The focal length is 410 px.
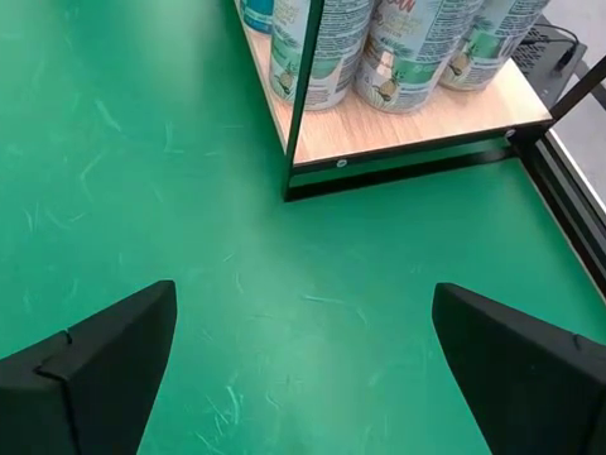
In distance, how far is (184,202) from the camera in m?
0.293

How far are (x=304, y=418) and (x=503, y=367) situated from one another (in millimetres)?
182

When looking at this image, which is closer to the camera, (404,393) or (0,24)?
(404,393)

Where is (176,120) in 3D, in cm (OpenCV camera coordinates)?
(-10.4, -8.7, 32.6)

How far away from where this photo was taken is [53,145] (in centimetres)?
30.0

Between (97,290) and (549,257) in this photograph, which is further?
(549,257)

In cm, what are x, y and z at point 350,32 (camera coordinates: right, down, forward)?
(2.6, -10.9, 23.2)

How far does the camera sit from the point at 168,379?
23.8 centimetres

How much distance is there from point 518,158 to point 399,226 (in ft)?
0.416

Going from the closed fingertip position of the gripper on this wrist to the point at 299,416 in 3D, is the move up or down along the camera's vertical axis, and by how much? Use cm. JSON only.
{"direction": "down", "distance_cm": 9.2}

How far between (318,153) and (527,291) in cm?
17.5

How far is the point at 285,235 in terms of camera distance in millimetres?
293

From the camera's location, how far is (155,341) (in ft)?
0.292

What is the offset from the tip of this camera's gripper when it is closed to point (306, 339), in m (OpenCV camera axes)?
(0.001, 0.052, 0.152)

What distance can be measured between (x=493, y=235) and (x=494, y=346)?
0.826 ft

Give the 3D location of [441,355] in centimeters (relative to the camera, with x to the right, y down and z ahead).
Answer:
(8.7, 8.2, 26.9)

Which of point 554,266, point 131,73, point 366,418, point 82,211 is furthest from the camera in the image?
point 131,73

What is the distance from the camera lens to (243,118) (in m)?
0.336

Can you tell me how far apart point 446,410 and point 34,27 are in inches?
17.90

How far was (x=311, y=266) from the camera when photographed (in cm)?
28.5

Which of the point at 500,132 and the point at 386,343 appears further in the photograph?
the point at 500,132

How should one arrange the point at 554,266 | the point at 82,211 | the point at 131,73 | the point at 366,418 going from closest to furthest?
1. the point at 366,418
2. the point at 82,211
3. the point at 554,266
4. the point at 131,73

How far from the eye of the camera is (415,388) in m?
0.257

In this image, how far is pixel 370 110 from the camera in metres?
0.291

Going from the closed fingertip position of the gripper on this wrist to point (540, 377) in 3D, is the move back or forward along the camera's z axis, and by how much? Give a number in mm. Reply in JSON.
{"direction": "back", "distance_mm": 36}

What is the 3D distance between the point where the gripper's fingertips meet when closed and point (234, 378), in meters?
0.159

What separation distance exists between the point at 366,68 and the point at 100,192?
205 millimetres
